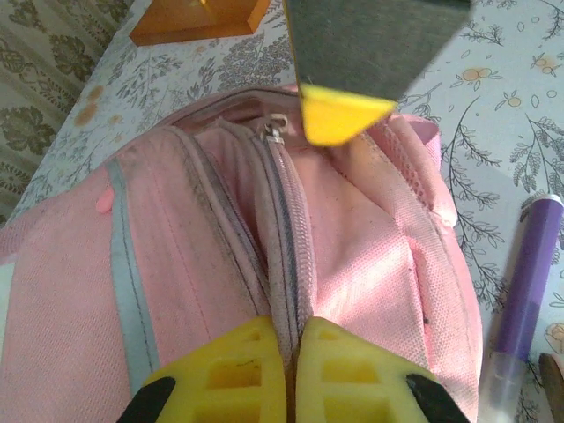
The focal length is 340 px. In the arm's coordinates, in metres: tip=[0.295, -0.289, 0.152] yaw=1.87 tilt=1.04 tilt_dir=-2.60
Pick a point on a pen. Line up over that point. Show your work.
Pen: at (529, 291)
Where the gripper would land: (379, 379)
Gap right in the image ≈ 0.087 m
Gap up in the image ≈ 0.037 m
Image right, in the arm's axes = (cos(yaw), sin(yaw)) = (cos(1.87), sin(1.87)) = (-0.295, 0.956)
Image up, in the arm's axes = (-sin(yaw), cos(yaw)) = (-0.956, -0.295)
Move = gap right × image right + gap up × image up = 0.087 × (-0.295, 0.956) + 0.037 × (-0.956, -0.295) = (-0.061, 0.072) m
Goal = tip + move = (0.295, -0.289) + (-0.061, 0.072) = (0.234, -0.217) m
Distance to move = √((-0.061)² + 0.072²) = 0.094 m
Lined up to begin with (within 0.02 m)? 0.094 ≥ 0.02, so no
